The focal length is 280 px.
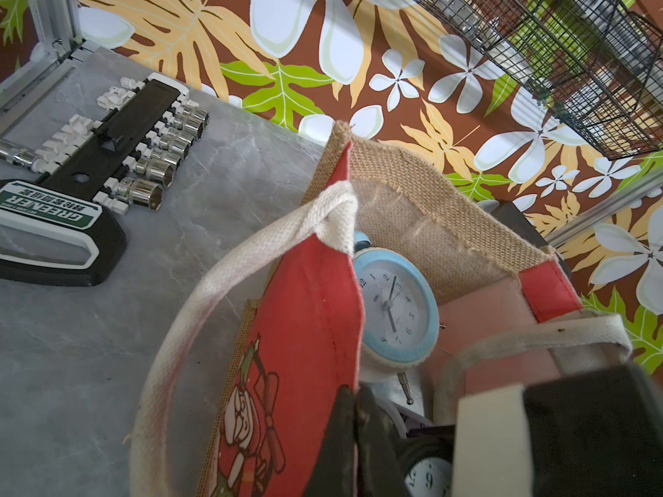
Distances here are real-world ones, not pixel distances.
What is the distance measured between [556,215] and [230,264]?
0.974m

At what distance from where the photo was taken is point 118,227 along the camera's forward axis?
30.5 cm

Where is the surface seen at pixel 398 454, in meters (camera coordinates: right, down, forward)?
(0.037, 0.104, 0.149)

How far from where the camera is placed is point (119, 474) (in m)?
0.223

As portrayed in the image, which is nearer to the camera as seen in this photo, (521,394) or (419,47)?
(521,394)

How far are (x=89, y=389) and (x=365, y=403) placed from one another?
10.47 inches

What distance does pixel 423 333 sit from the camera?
190mm

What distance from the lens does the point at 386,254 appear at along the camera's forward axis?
0.201 metres

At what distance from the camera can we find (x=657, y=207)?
0.642m

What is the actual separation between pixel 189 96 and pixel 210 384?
414 millimetres

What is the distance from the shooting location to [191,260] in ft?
1.079

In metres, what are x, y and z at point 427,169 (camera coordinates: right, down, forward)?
(0.062, -0.048, 0.175)

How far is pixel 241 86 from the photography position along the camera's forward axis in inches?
20.09

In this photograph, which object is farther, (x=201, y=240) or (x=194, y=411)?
(x=201, y=240)

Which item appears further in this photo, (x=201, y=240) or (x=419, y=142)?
(x=419, y=142)

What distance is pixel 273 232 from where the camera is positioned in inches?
4.39

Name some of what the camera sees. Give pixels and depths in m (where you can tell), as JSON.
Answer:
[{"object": "white rope handles", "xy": [223, 275]}, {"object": "blue twin-bell clock", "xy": [395, 310], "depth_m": 0.193}]

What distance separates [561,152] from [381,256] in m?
0.678
